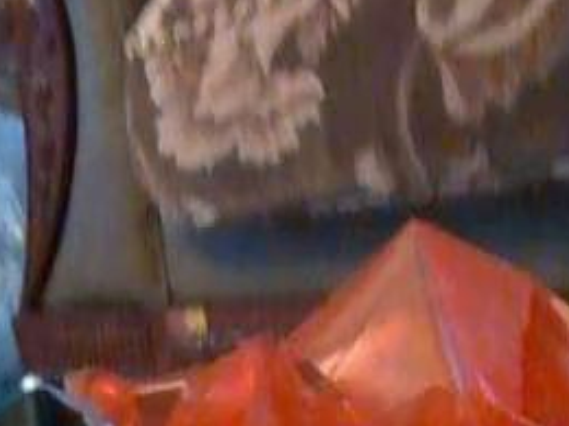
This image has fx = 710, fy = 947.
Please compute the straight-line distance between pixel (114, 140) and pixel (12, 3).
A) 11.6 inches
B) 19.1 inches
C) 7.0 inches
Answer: C) 7.0 inches
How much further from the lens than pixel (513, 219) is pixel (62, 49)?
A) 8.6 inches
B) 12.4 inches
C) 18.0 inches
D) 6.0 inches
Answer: D) 6.0 inches
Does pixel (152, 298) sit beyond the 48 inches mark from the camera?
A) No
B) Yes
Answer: A) No
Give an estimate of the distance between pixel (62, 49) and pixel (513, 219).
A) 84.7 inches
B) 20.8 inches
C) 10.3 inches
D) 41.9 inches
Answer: B) 20.8 inches
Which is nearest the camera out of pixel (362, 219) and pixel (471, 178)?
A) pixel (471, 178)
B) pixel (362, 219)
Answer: A) pixel (471, 178)
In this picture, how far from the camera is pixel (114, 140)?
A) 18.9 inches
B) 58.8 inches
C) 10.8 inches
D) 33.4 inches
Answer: D) 33.4 inches
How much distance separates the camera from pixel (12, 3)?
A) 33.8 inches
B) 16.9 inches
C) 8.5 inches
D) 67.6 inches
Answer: A) 33.8 inches
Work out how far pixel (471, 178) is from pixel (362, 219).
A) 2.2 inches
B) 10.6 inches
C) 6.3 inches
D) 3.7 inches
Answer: C) 6.3 inches
